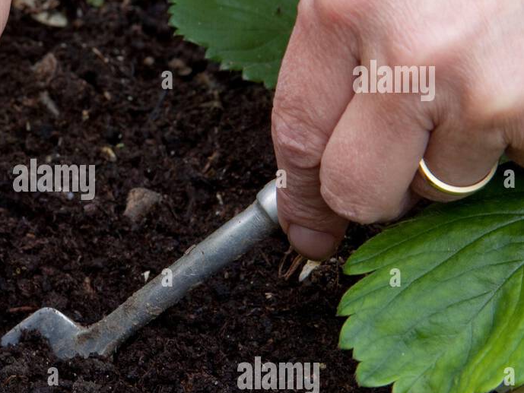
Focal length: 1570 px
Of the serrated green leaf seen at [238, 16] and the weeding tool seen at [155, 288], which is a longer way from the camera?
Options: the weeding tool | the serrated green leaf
the serrated green leaf
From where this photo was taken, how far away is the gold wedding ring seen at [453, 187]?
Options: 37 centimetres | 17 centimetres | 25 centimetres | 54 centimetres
37 centimetres
